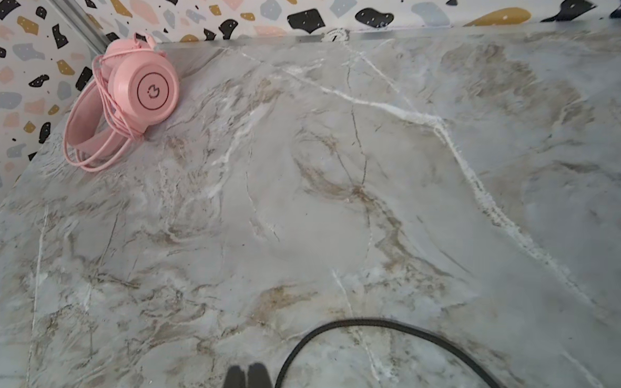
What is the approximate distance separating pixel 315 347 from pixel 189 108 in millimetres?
375

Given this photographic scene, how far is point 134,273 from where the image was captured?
0.398 m

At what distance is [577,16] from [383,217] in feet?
0.915

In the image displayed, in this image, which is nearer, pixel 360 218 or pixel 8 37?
pixel 360 218

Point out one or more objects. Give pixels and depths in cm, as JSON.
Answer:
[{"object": "pink headset", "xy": [143, 90], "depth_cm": 46.5}]

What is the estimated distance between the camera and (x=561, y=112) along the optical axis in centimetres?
34.3

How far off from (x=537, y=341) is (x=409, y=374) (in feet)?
0.276

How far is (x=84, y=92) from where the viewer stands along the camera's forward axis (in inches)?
21.70

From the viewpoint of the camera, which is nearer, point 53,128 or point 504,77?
point 504,77

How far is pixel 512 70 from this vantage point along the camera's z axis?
1.239ft

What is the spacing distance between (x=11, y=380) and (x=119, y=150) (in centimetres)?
30.6

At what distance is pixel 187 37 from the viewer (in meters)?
0.640

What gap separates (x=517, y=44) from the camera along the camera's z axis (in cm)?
39.0

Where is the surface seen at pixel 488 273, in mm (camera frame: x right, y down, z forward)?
(129, 55, 298)

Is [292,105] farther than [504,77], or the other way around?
[292,105]

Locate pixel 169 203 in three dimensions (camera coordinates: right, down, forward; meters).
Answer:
(-0.185, 0.012, 0.435)

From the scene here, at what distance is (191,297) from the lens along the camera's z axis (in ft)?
1.183

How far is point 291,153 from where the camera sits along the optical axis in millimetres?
412
